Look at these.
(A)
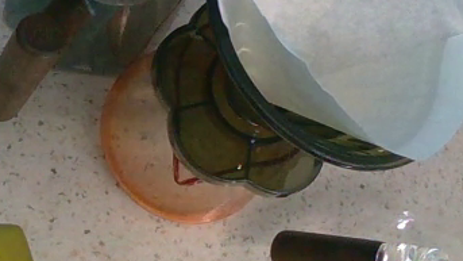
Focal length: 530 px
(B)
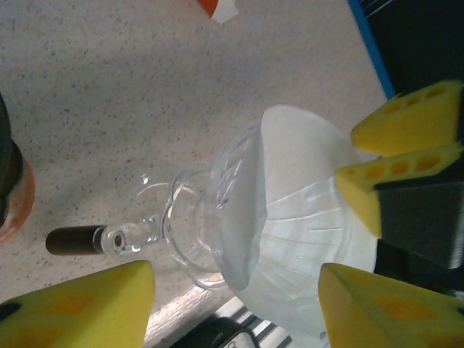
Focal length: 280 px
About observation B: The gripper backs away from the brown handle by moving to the right.
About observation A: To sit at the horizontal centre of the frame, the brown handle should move left.
